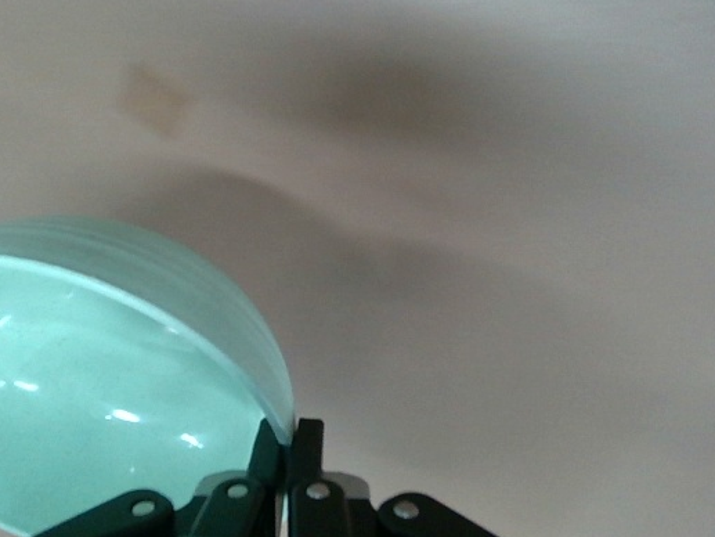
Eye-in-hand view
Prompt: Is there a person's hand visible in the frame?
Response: No, there's no hand in view.

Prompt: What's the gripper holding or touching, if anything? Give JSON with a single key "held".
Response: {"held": "rim of a translucent pale teal bowl-like object"}

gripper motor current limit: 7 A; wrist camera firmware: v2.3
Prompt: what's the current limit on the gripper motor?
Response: 7 A

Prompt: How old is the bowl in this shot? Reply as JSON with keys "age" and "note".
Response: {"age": null, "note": "can't tell the age from a photo"}

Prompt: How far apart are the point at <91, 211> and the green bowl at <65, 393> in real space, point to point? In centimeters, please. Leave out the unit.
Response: 11

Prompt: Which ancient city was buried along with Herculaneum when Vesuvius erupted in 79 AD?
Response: Pompeii was buried in that eruption.

